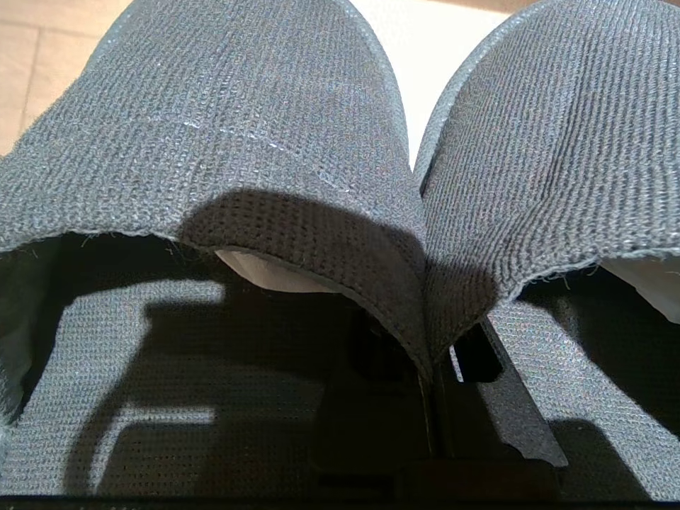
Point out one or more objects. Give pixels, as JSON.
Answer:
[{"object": "slippers", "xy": [406, 180]}]

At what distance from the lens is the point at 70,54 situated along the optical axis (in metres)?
0.61

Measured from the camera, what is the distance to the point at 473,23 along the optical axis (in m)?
0.60

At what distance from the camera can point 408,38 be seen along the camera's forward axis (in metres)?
0.60

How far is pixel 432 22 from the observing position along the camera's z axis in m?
0.60

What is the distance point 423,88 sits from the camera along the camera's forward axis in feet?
1.97
